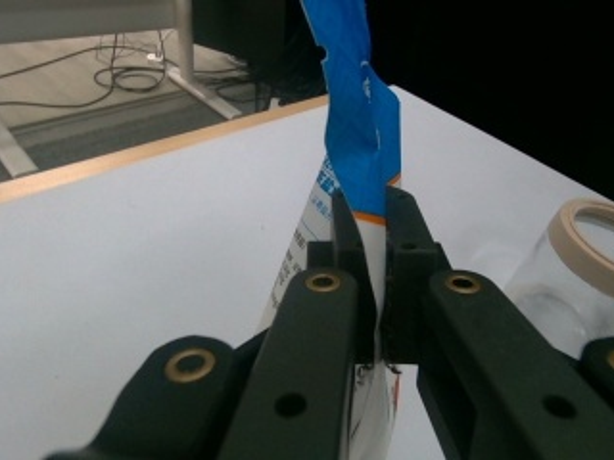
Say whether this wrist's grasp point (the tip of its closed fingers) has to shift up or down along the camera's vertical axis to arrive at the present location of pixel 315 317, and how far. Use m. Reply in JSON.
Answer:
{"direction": "down", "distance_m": 0.019}

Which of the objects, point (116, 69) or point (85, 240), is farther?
point (116, 69)

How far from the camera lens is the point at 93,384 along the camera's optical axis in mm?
229

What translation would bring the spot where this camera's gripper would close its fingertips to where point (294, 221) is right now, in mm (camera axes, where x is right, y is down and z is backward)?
(-23, -3, -244)

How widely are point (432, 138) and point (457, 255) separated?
0.203 meters

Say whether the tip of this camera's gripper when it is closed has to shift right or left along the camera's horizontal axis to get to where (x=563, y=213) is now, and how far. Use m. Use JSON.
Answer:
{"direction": "right", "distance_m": 0.149}

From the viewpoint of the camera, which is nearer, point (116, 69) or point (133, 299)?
point (133, 299)

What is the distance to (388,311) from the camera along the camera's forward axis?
0.089 m

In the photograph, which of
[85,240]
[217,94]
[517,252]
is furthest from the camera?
[217,94]

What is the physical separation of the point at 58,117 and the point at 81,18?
0.356m

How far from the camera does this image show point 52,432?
210 mm

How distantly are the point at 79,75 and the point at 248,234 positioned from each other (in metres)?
1.887

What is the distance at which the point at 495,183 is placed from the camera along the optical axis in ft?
1.457

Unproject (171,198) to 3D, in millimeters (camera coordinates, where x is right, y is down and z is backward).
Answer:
(-109, -26, -349)

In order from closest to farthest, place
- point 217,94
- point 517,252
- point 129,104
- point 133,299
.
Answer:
1. point 133,299
2. point 517,252
3. point 129,104
4. point 217,94

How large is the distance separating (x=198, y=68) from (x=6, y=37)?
0.826m

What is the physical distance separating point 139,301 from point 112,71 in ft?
6.398

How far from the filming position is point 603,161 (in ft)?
2.894

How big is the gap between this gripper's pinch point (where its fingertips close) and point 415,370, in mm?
187

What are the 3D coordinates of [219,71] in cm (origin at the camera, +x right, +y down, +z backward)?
(-42.3, -77.6, -207.9)

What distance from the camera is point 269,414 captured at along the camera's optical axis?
0.164ft

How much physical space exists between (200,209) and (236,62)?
2.058m

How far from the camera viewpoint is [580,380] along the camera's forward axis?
0.052 metres

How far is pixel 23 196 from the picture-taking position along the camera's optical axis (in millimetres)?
328

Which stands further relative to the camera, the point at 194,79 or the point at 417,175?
the point at 194,79

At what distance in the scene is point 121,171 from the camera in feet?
1.200

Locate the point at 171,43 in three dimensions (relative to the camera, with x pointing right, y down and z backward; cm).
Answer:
(-68.1, -95.0, -216.6)
